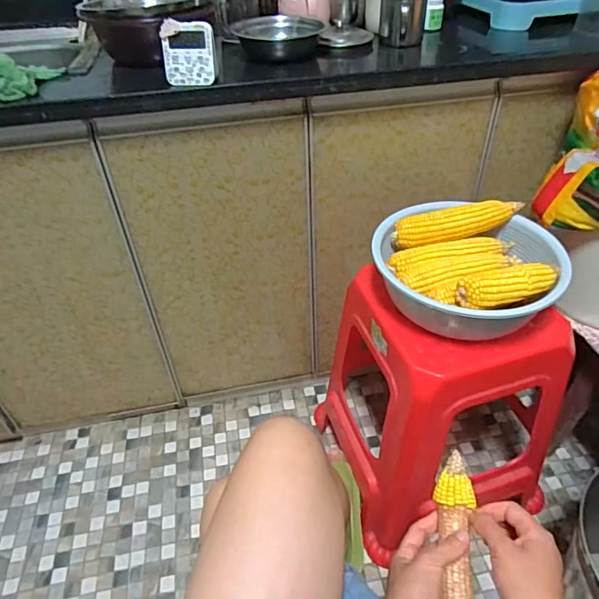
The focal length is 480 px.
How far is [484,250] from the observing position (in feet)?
2.586

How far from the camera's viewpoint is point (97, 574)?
3.154ft

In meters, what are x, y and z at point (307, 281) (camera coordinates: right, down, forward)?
(0.017, -0.039, 1.024)

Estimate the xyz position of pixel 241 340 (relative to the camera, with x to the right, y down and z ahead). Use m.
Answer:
(-0.133, 0.093, 1.114)

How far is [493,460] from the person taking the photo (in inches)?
43.55

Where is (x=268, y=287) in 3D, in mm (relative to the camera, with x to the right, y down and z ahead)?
(-66, -27, 1021)

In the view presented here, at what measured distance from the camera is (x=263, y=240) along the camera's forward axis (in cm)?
93.8

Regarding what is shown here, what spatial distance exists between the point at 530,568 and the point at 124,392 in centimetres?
93.9

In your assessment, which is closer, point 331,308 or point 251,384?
point 331,308

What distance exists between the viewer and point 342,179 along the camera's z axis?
88.5cm

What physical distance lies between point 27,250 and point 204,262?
303 mm

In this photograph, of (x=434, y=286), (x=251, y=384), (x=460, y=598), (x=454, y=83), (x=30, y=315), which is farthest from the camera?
(x=251, y=384)

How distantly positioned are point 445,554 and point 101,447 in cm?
94.4

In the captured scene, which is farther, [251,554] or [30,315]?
[30,315]

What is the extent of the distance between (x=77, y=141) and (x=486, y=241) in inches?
26.60

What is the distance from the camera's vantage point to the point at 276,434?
485 mm

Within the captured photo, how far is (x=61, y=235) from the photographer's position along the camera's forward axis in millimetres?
845

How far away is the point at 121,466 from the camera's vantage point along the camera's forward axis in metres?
1.126

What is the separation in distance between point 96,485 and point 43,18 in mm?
1063

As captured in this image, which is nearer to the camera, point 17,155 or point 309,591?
point 309,591

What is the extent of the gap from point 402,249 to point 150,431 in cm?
77.7

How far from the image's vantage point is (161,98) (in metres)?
0.717

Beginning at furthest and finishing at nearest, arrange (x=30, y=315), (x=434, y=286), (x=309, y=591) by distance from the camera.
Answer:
(x=30, y=315)
(x=434, y=286)
(x=309, y=591)
